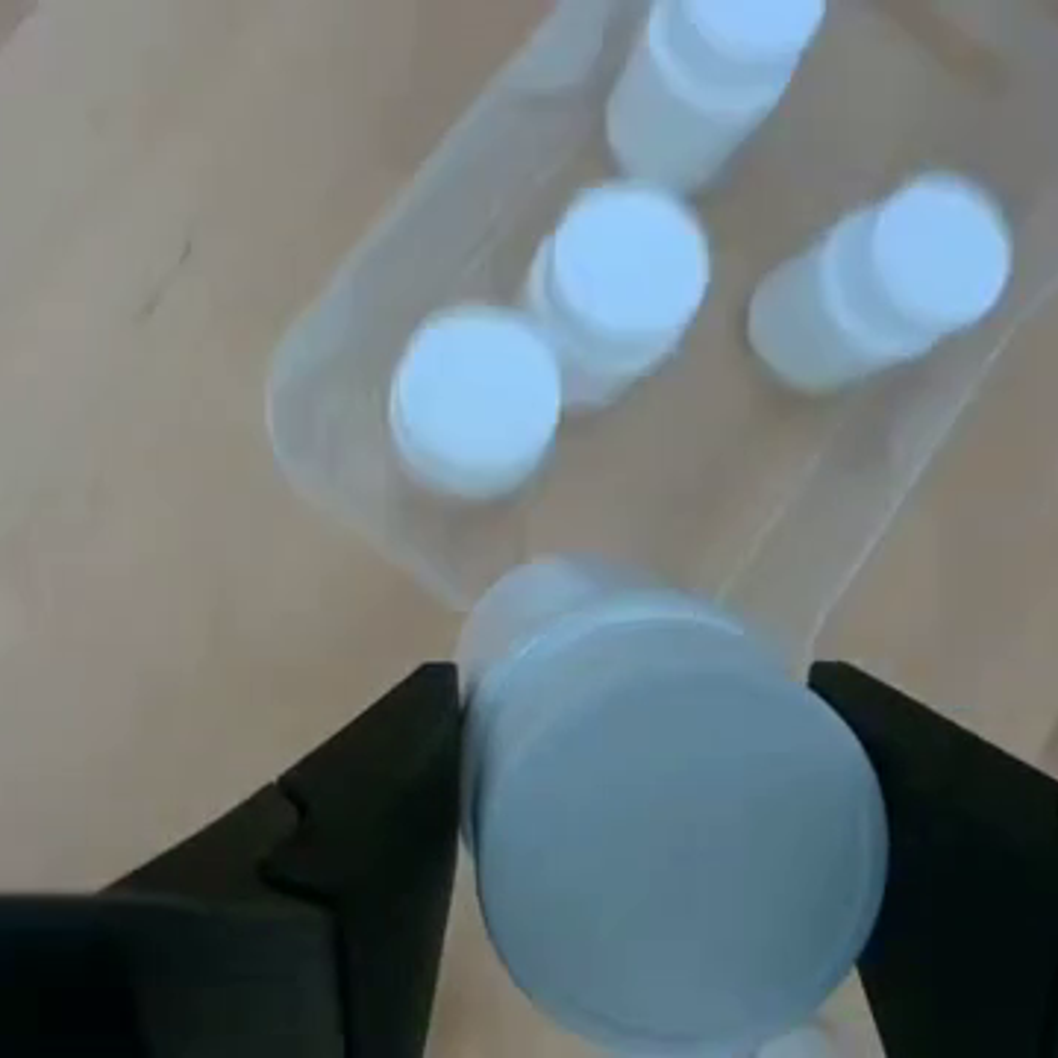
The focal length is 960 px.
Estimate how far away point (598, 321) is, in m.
0.22
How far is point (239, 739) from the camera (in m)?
0.27
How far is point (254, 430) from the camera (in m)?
0.28
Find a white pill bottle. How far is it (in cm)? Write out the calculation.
Position in the image: (671, 809)
Endpoints: (465, 812), (883, 803)
Size in pixels = sqrt((883 - 465)^2 + (812 - 803)^2) = 418 px
Real size: about 3.7 cm
Distance from the camera = focal length * real size / size in pixels = 960 * 3.7 / 418 = 8.5 cm
